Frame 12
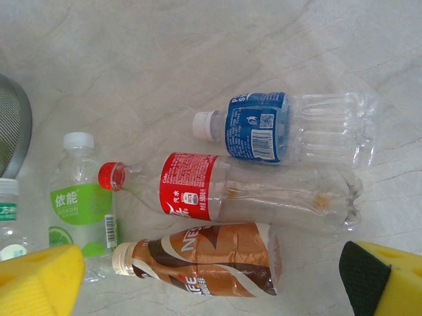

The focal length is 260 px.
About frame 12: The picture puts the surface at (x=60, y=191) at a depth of 26.5cm.
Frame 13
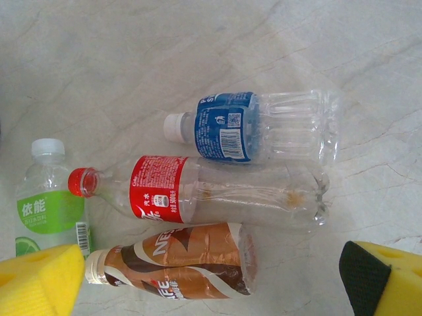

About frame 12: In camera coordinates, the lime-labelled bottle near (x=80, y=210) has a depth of 25.6cm.
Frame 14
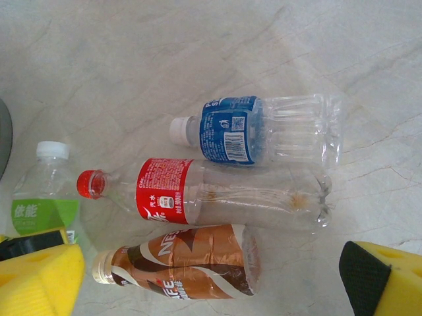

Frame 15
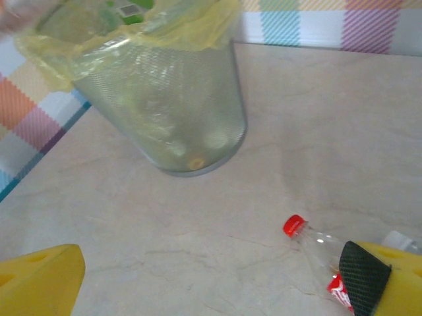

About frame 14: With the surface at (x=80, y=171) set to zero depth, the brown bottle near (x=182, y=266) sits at -11.5cm.
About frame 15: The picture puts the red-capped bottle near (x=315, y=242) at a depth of 34.9cm.
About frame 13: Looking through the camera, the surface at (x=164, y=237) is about 22.5cm away.
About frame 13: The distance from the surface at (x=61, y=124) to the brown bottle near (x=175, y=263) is 24.4cm.
